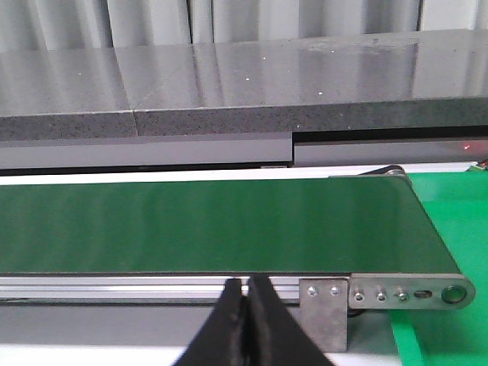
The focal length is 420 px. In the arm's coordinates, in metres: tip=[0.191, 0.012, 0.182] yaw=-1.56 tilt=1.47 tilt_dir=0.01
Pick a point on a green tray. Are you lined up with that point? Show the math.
Green tray: at (458, 354)
Spot straight below the gripper: below the image
Error right in the image ≈ 0.143 m
Error up in the image ≈ 0.132 m
Image right, in the arm's axes = (cos(yaw), sin(yaw)) = (cos(-1.56), sin(-1.56)) = (0.011, -1.000)
Image up, in the arm's axes = (-sin(yaw), cos(yaw)) = (1.000, 0.011)
Move = error right × image right + error up × image up = 0.143 × (0.011, -1.000) + 0.132 × (1.000, 0.011) = (0.134, -0.142) m
Goal = tip + move = (0.191, 0.012) + (0.134, -0.142) = (0.325, -0.130) m
Length of the move = √(0.134² + (-0.142)²) = 0.195 m
Lined up (within 0.02 m)? 0.195 ≥ 0.02, so no
